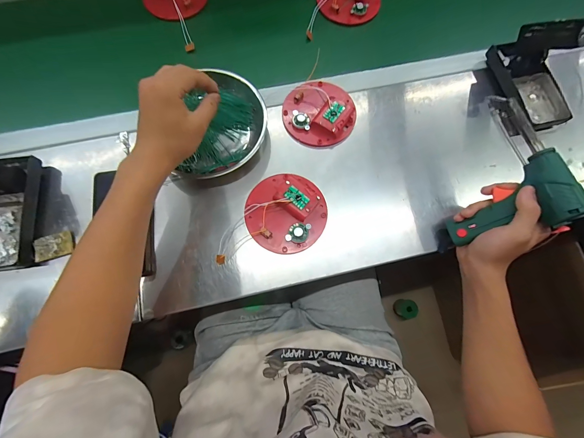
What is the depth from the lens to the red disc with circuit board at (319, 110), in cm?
44.7
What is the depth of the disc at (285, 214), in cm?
39.8
